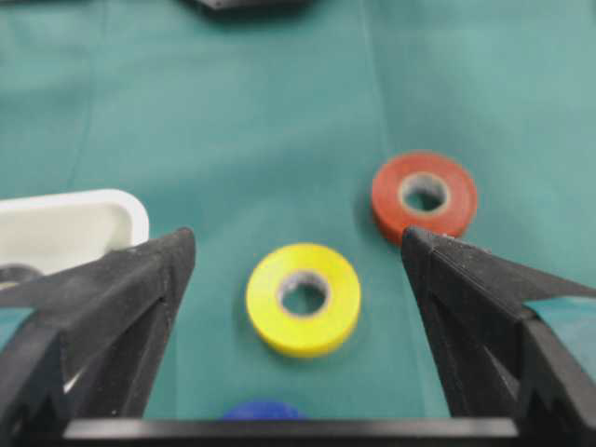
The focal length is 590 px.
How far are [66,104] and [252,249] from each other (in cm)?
22.7

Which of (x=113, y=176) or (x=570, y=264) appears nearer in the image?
(x=570, y=264)

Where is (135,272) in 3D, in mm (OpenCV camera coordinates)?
(-31, 11, 121)

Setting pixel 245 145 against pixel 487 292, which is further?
pixel 245 145

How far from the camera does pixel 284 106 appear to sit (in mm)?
504

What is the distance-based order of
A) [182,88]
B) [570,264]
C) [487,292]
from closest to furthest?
[487,292] → [570,264] → [182,88]

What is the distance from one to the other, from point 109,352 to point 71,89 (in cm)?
45.0

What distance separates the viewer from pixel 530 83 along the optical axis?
0.501 m

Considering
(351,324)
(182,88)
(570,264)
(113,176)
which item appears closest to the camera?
(351,324)

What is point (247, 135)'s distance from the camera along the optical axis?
490mm

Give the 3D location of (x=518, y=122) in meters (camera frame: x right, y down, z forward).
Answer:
(0.186, -0.078, 0.480)

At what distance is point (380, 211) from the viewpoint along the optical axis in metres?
0.424

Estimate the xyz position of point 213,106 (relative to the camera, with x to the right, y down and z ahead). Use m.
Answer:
(-0.065, -0.096, 0.509)

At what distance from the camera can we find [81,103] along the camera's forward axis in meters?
0.520

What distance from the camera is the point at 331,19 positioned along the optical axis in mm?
557

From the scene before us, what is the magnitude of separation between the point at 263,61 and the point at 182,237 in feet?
1.336

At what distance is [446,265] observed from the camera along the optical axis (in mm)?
130

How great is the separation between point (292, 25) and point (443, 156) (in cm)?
20.7

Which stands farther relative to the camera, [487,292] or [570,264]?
[570,264]

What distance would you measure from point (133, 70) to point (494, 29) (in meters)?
0.330

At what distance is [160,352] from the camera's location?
0.141 meters

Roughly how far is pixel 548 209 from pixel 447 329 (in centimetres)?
33.7

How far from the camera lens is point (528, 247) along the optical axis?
421 mm
